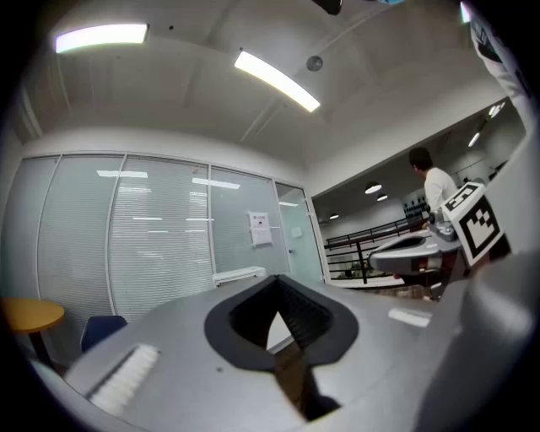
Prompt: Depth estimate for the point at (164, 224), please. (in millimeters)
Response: Roughly 1042 mm.

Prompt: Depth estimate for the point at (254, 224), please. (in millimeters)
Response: Roughly 1694 mm.

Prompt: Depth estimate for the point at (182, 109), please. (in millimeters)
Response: Roughly 1491 mm.

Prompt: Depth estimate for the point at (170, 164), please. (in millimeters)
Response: Roughly 1232 mm.

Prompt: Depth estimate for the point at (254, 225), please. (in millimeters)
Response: Roughly 1681 mm.

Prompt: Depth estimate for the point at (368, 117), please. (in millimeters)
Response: Roughly 1669 mm.

